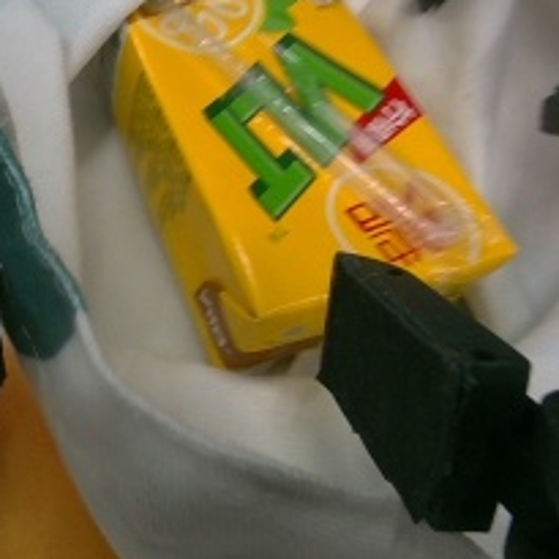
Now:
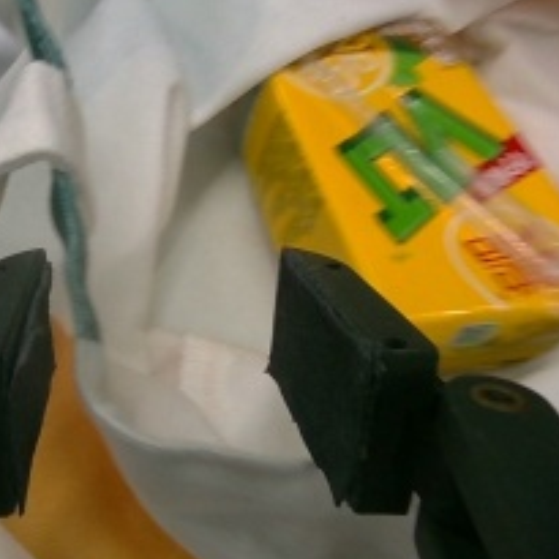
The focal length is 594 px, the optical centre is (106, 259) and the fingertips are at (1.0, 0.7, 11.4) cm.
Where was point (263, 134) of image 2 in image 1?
[129, 98]
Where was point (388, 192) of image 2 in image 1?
[264, 158]
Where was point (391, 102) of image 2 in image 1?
[263, 51]
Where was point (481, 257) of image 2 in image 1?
[363, 226]
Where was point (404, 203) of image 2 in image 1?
[281, 170]
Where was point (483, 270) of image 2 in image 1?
[365, 241]
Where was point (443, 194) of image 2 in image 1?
[321, 156]
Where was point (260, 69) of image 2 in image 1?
[115, 13]
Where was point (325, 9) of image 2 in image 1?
out of view
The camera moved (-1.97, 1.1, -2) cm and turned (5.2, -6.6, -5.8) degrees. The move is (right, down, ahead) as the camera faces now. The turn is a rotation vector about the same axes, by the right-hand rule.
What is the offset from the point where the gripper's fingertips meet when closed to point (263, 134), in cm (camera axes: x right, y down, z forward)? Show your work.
Same point in image 1: (129, 98)
Lens distortion: small
Corrected for the turn = (129, 98) rotated by (-5.2, 6.6, 5.8) degrees = (210, 160)
Shift in x = 210 − 263 = -53 px
Pixels from centre = 210 − 106 = 104 px
Depth = (focal length × move right − pixels from centre × move ahead) ÷ shift = (594 × (-1.97) − 104 × (-2)) ÷ (-53) = (-1170.18 − (-208)) ÷ (-53) = -962.18 ÷ (-53) = 18.2 cm
Right of the camera = (x − centre x) × depth ÷ focal length = (263 − 106) × 18.2 ÷ 594 = 4.8 cm
Down from the camera = (y − centre y) × depth ÷ focal length = (134 − 259) × 18.2 ÷ 594 = -3.8 cm
Offset = (right, down, depth) − fingertips = (4.8, -3.8, 18.2) − (1.0, 0.7, 11.4) = (3.8, -4.5, 6.8) cm
Would the fingertips close on that exact spot? no
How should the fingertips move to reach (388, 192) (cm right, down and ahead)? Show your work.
Same point in image 1: (264, 158)
Lens distortion: small
Corrected for the turn = (264, 158) rotated by (-5.2, 6.6, 5.8) degrees = (345, 230)
Shift in x = 345 − 388 = -43 px
Pixels from centre = 345 − 106 = 239 px
Depth = (focal length × move right − pixels from centre × move ahead) ÷ shift = (594 × (-1.97) − 239 × (-2)) ÷ (-43) = (-1170.18 − (-478)) ÷ (-43) = -692.18 ÷ (-43) = 16.1 cm
Right of the camera = (x − centre x) × depth ÷ focal length = (388 − 106) × 16.1 ÷ 594 = 7.6 cm
Down from the camera = (y − centre y) × depth ÷ focal length = (192 − 259) × 16.1 ÷ 594 = -1.8 cm
Offset = (right, down, depth) − fingertips = (7.6, -1.8, 16.1) − (1.0, 0.7, 11.4) = (6.6, -2.5, 4.7) cm
Would the fingertips close on that exact spot? no
